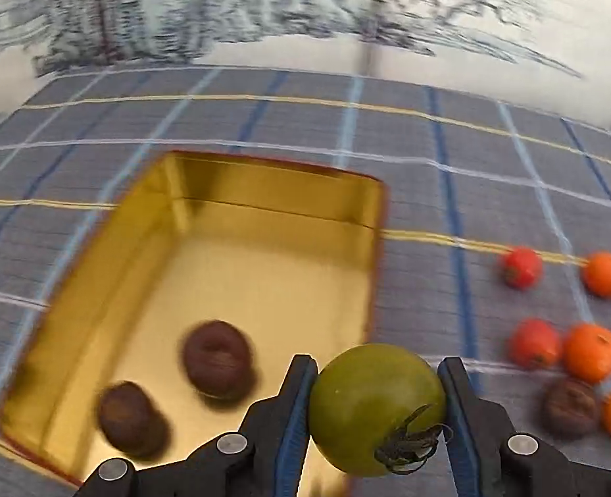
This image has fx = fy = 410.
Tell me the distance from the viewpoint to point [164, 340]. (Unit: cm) roughly 24.1cm
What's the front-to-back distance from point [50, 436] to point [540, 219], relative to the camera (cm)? roughly 14.0cm
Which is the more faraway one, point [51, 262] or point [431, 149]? point [431, 149]
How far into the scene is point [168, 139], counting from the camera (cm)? roughly 40.7cm
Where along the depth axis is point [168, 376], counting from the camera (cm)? roughly 22.4cm
